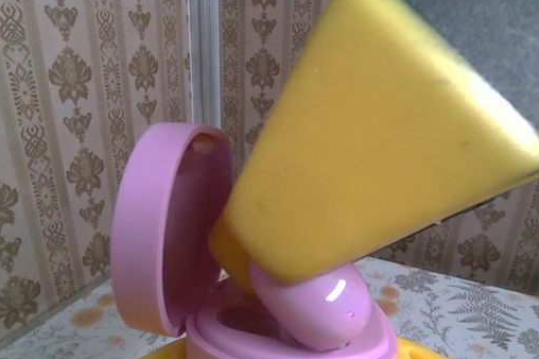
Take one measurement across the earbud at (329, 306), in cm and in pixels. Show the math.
Actual size ≈ 1.6 cm
Endpoints: (265, 306), (370, 307)
Size in the image = √((370 − 265)² + (307 − 306)²) = 105 px
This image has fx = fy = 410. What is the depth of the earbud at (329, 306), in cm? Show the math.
Depth = focal length × actual size / size in the image = 410 × 1.6 / 105 = 6.2 cm
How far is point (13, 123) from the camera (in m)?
0.489
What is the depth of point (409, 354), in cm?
7.8
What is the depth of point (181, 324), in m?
0.080
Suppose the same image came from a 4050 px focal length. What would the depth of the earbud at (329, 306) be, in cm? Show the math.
Depth = focal length × actual size / size in the image = 4050 × 1.6 / 105 = 61.7 cm
